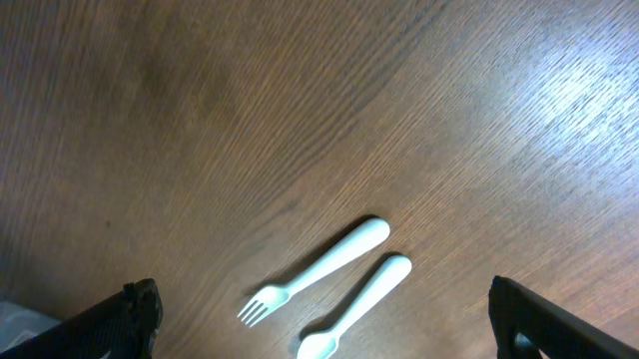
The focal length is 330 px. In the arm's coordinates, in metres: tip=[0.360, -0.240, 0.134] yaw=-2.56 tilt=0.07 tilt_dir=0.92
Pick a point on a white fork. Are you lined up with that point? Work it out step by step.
White fork: pixel (369, 234)
Spot straight below the gripper: (330, 139)
Gap right in the picture ≈ 0.032 m
Gap up in the picture ≈ -0.074 m
Picture right, in the arm's axes = (cos(yaw), sin(yaw)) = (cos(-2.56), sin(-2.56)) = (-0.836, -0.549)
Picture up, in the arm's axes = (-sin(yaw), cos(yaw)) = (0.549, -0.836)
Move = gap right * picture right + gap up * picture up = 0.032 * (-0.836, -0.549) + (-0.074) * (0.549, -0.836) = (-0.067, 0.044) m
Target = tip + move = (0.360, -0.240) + (-0.067, 0.044) = (0.293, -0.196) m
Length of the move = sqrt((-0.067)^2 + 0.044^2) = 0.080 m
Lined up (within 0.02 m)? 0.080 >= 0.02, so no
